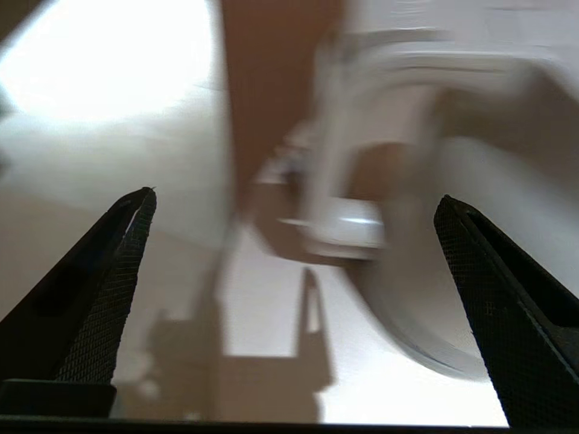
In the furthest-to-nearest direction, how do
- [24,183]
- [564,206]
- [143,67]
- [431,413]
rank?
[143,67] > [24,183] > [431,413] > [564,206]

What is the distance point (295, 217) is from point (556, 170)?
0.195m

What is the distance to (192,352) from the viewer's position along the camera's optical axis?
100.6 centimetres

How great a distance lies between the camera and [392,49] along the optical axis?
0.143 m

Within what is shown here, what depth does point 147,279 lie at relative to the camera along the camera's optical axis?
1.087m

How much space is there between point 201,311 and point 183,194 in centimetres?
39.3

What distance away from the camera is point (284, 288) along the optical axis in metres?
0.287

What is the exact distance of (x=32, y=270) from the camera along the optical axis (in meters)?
1.069

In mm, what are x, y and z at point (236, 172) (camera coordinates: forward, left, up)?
(818, 112, 93)

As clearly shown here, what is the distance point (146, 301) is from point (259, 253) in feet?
2.850

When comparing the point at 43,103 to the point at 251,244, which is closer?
the point at 251,244

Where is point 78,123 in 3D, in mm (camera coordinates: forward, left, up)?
(1352, 755, 334)

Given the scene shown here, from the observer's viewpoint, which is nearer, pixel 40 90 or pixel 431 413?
pixel 431 413

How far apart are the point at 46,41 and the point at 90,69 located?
0.904ft

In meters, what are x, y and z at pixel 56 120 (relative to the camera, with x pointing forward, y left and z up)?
(1.354, 0.838, 0.347)

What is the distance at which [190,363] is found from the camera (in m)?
0.993

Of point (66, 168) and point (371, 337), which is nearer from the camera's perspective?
point (371, 337)

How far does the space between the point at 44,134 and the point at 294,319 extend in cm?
140.1

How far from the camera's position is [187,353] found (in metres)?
1.003

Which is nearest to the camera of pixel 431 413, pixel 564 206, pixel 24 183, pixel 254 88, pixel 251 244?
pixel 564 206

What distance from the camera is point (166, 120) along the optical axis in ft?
4.560

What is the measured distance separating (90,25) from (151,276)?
1220 mm

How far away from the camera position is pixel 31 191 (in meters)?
1.198
